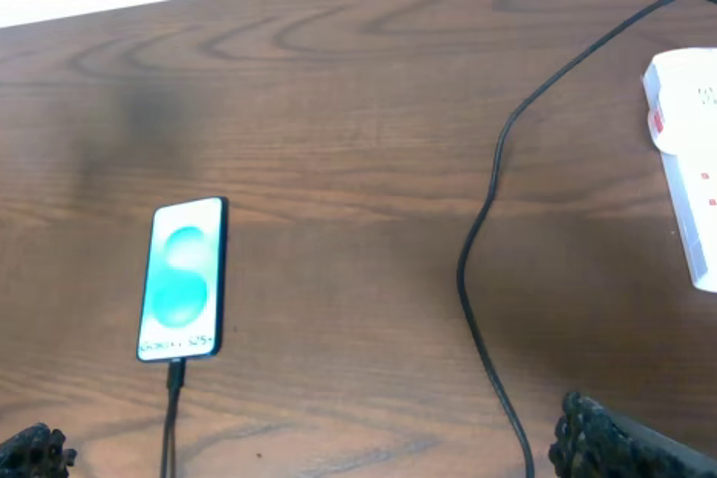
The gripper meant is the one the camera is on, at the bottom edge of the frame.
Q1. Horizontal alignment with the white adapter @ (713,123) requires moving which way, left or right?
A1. I'd say right.

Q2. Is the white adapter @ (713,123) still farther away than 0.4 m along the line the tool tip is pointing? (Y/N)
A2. N

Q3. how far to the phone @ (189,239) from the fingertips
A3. I'd put it at 0.390 m.

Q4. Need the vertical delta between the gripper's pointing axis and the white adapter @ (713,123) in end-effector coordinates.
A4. Looks like 0.024 m up.

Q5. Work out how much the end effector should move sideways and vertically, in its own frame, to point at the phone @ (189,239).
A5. Shift 0.098 m left and 0.094 m down.

